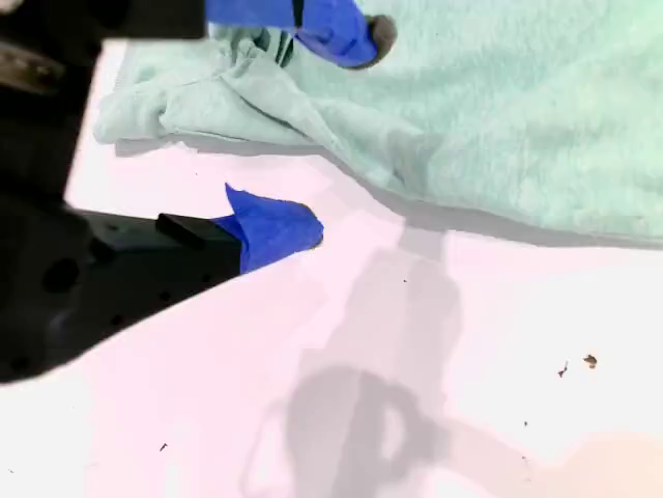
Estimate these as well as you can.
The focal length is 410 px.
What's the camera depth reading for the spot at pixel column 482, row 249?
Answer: roughly 135 millimetres
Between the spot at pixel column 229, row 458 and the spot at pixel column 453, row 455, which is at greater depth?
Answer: the spot at pixel column 229, row 458
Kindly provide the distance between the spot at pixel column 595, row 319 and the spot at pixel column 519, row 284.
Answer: roughly 22 millimetres
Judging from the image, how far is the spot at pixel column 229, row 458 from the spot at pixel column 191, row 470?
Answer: roughly 25 millimetres
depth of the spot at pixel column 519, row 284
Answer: roughly 126 millimetres
